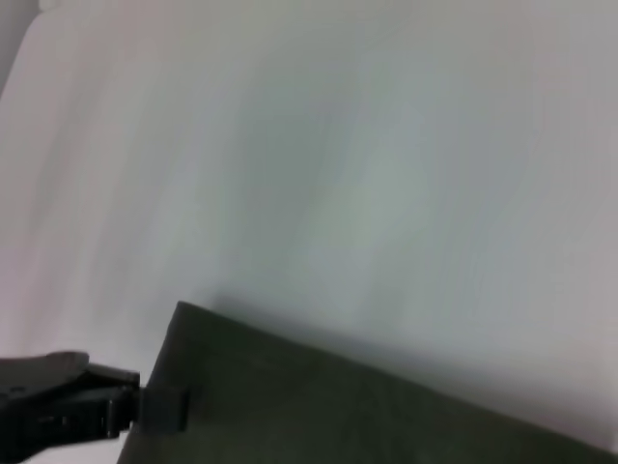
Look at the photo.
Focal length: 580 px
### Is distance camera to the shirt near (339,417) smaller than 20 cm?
No

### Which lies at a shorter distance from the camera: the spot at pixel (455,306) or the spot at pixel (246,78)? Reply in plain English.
The spot at pixel (455,306) is closer.

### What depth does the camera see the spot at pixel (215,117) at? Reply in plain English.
Estimated at 43.5 cm.

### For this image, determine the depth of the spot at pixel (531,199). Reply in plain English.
The camera is 26.5 cm from the spot at pixel (531,199).

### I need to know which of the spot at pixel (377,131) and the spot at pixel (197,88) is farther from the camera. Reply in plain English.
The spot at pixel (197,88) is more distant.

